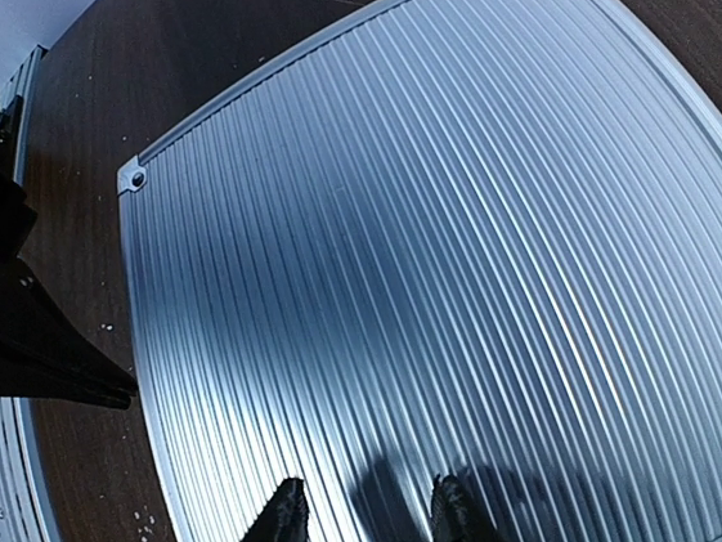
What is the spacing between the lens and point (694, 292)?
0.08 metres

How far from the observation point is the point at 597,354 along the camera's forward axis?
87 millimetres

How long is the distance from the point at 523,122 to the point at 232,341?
10.3 cm

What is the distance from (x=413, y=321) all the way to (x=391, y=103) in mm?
65

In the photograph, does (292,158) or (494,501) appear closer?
(494,501)

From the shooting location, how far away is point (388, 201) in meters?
0.12

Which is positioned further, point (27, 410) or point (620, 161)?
point (27, 410)

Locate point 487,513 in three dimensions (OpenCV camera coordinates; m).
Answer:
(0.029, 0.055, 0.087)

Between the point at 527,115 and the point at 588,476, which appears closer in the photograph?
the point at 588,476

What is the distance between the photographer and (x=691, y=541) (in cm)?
6.7

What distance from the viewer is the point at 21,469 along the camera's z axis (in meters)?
0.26

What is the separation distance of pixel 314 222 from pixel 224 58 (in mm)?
203

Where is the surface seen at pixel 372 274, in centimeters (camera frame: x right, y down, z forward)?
(0.3, 0.1, 11.3)

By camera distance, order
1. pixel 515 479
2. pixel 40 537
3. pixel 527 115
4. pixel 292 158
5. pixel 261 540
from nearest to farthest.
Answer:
pixel 261 540 → pixel 515 479 → pixel 527 115 → pixel 292 158 → pixel 40 537

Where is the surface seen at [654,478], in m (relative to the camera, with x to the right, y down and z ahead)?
(0.066, 0.047, 0.075)

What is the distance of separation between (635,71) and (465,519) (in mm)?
121

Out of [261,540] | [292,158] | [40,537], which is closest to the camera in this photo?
[261,540]

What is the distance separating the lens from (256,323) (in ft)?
0.40

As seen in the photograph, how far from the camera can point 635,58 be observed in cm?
9.8

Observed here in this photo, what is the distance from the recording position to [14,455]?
0.864 feet

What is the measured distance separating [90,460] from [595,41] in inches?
13.01

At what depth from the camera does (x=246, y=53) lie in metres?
0.25
